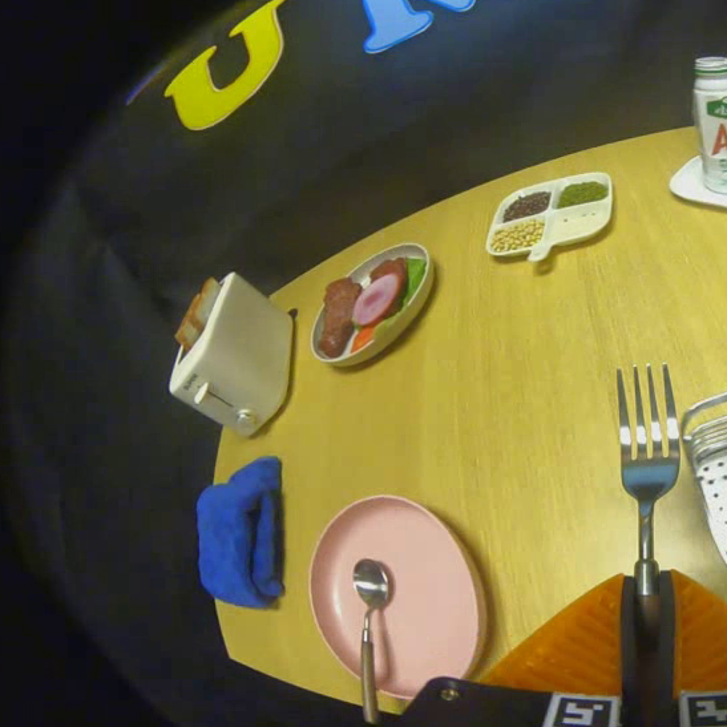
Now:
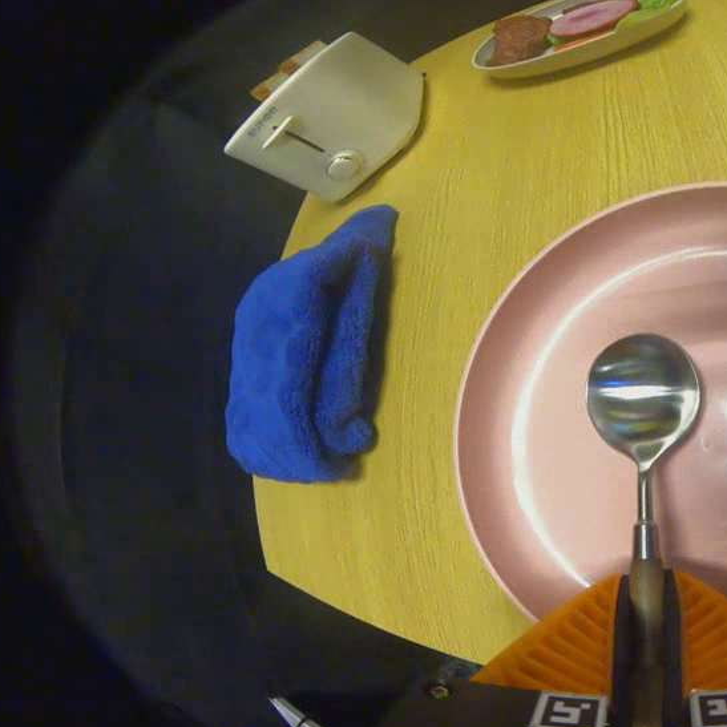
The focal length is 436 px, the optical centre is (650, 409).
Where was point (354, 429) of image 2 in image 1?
[273, 585]
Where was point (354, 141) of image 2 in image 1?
[250, 402]
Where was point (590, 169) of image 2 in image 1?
[357, 456]
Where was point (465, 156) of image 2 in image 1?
[310, 426]
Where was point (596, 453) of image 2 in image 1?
[358, 603]
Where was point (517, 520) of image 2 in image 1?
[335, 629]
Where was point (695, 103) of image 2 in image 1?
[404, 405]
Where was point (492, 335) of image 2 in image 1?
[316, 550]
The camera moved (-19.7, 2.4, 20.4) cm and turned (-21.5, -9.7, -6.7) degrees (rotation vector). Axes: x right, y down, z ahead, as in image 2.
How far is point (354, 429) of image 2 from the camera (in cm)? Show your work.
Same point in image 1: (273, 585)
Lens distortion: too large to triangulate
Estimated depth: about 20.4 cm
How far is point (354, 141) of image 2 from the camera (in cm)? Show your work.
Same point in image 1: (250, 402)
Lens distortion: too large to triangulate
Estimated depth: about 21.7 cm
